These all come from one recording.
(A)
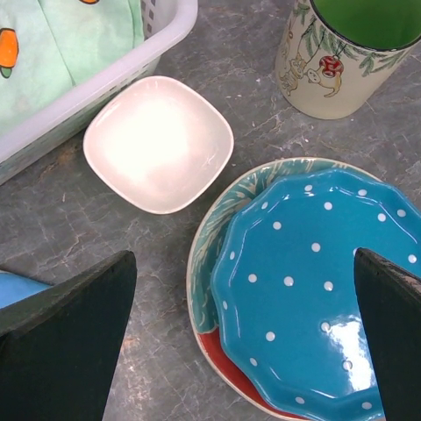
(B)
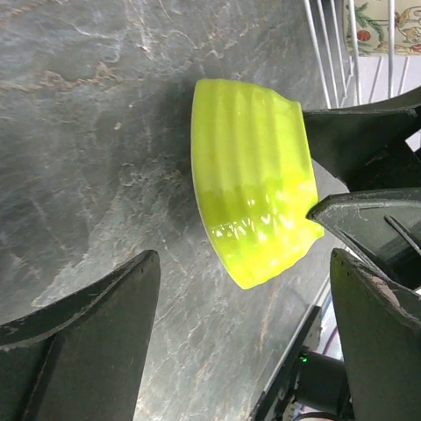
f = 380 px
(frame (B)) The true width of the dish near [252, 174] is 5.4 centimetres.
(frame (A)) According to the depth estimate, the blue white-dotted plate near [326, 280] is 30.9 centimetres from the camera.
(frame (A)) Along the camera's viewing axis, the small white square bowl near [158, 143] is 31.9 centimetres out.
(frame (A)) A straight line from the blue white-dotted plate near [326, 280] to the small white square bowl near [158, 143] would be 18.1 centimetres long.
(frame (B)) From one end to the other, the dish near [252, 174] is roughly 9.7 centimetres.
